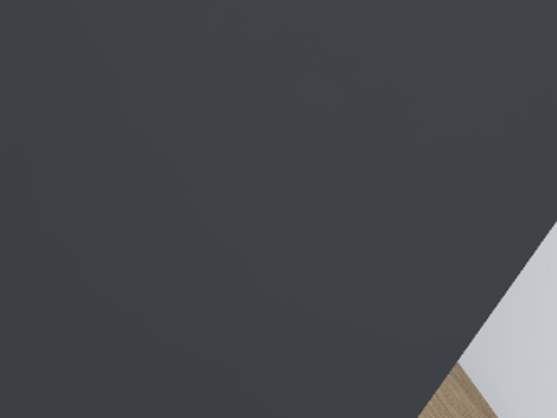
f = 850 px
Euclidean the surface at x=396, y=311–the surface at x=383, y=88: 3 inches.
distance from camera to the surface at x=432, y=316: 13 inches.
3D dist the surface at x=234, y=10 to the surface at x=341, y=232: 4 inches.
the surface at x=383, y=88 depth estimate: 12 inches.
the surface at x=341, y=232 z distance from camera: 13 inches.
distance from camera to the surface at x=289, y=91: 13 inches.
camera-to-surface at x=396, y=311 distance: 13 inches.
